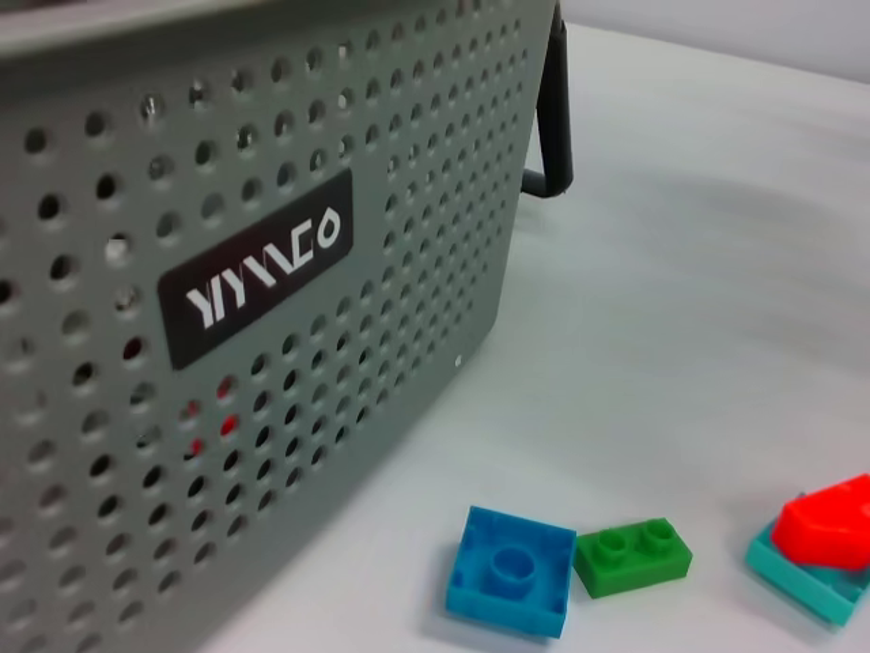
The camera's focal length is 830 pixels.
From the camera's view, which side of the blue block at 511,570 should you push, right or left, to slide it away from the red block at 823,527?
Right
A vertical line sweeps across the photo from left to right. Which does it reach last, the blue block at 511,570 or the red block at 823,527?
The red block
